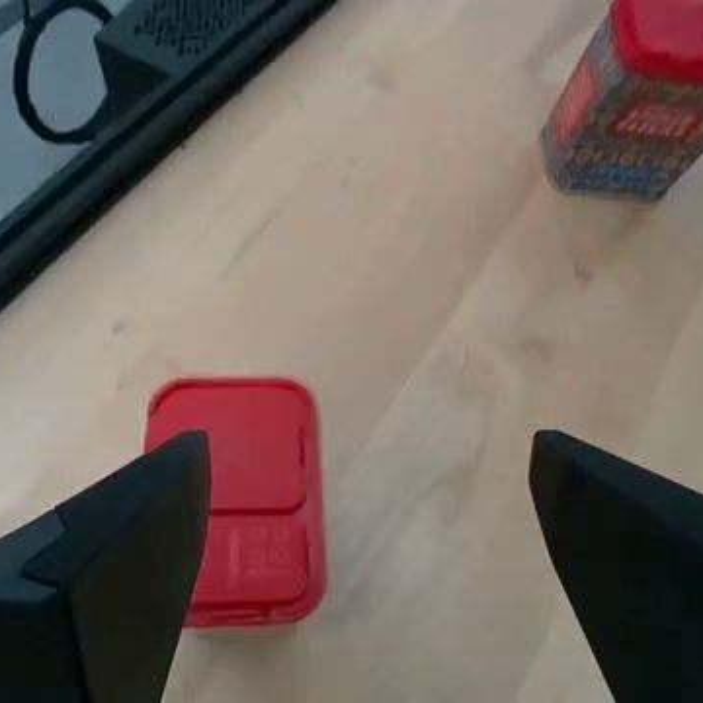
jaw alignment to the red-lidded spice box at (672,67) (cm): 13.7 to the right / 8.0 up
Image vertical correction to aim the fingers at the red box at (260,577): down
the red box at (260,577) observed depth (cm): 15.5
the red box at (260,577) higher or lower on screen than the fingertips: lower
